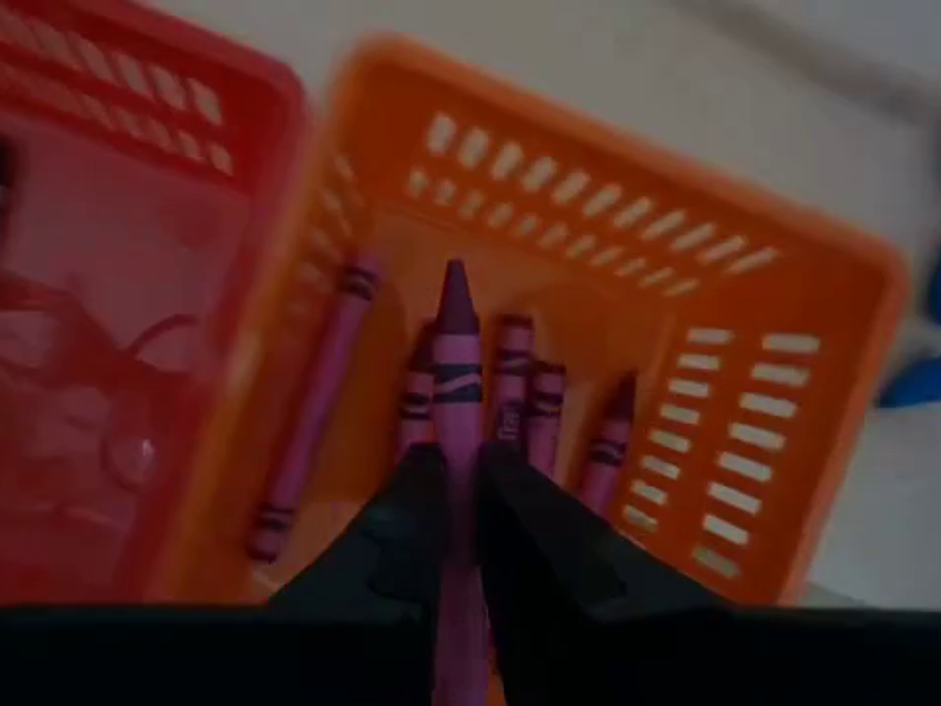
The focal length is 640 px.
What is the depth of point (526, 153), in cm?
12.0
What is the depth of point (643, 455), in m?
0.163
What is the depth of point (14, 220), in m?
0.150
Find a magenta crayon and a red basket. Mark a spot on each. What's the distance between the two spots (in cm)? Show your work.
Magenta crayon: pixel (357, 287), depth ≈ 15.4 cm
Red basket: pixel (151, 118), depth ≈ 13.5 cm
Offset across the image ≈ 5.4 cm
Depth offset = 15.4 − 13.5 = 1.9 cm
Distance = √(offset across the image² + depth offset²) = √(5.4² + 1.9²) = 5.7 cm
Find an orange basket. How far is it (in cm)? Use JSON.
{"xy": [689, 283], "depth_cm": 15.0}
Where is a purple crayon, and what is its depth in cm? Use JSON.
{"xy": [457, 444], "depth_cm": 9.9}
